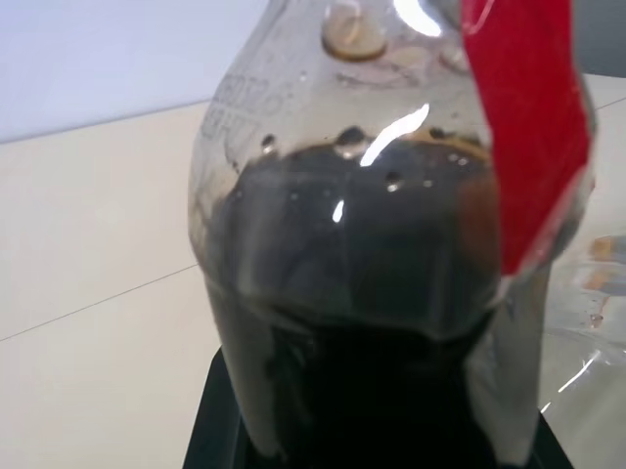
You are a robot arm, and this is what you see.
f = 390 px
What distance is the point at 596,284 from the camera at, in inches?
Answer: From where the picture was taken, the point at 596,284 is about 8.6 in away.
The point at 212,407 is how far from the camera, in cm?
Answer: The point at 212,407 is at a depth of 6.7 cm.
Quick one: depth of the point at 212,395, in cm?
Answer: The distance between the lens and the point at 212,395 is 7.0 cm.
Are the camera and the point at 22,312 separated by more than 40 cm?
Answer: no
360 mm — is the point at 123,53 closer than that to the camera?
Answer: no
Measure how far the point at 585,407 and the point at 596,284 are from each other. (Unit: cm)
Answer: As the crow flies, the point at 585,407 to the point at 596,284 is 8.8 cm.
